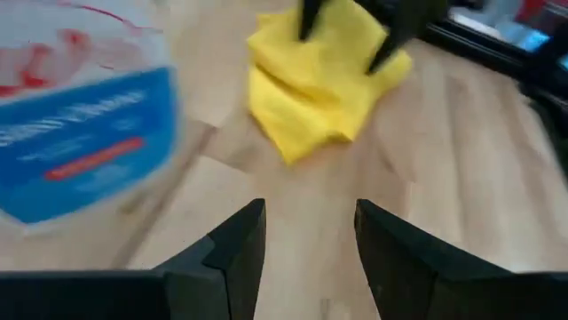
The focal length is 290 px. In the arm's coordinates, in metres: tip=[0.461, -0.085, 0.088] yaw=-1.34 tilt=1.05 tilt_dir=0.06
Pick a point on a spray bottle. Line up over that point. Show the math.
Spray bottle: pixel (80, 134)
Where the gripper would land: (261, 283)
Offset right in the image ≈ -0.104 m
Offset up in the image ≈ 0.042 m
Image right, in the arm's axes = (cos(yaw), sin(yaw)) = (cos(-1.34), sin(-1.34)) = (0.229, -0.973)
Image up, in the arm's axes = (-sin(yaw), cos(yaw)) = (0.973, 0.229)
Move = offset right · image right + offset up · image up = -0.104 · (0.229, -0.973) + 0.042 · (0.973, 0.229) = (0.017, 0.111) m
Target = tip + move = (0.461, -0.085) + (0.017, 0.111) = (0.478, 0.026) m
Distance to move = √(0.017² + 0.111²) = 0.112 m
Lined up before moving (within 0.02 m)? 0.112 ≥ 0.02, so no
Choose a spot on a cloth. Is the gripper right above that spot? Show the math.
Cloth: pixel (320, 80)
Where the gripper would land: (261, 283)
Offset right in the image ≈ 0.039 m
Offset up in the image ≈ 0.175 m
Image right, in the arm's axes = (cos(yaw), sin(yaw)) = (cos(-1.34), sin(-1.34)) = (0.229, -0.973)
Image up, in the arm's axes = (-sin(yaw), cos(yaw)) = (0.973, 0.229)
Move = offset right · image right + offset up · image up = 0.039 · (0.229, -0.973) + 0.175 · (0.973, 0.229) = (0.179, 0.002) m
Target = tip + move = (0.461, -0.085) + (0.179, 0.002) = (0.640, -0.083) m
Distance to move = √(0.179² + 0.002²) = 0.179 m
Lined up (within 0.02 m)? 0.179 ≥ 0.02, so no
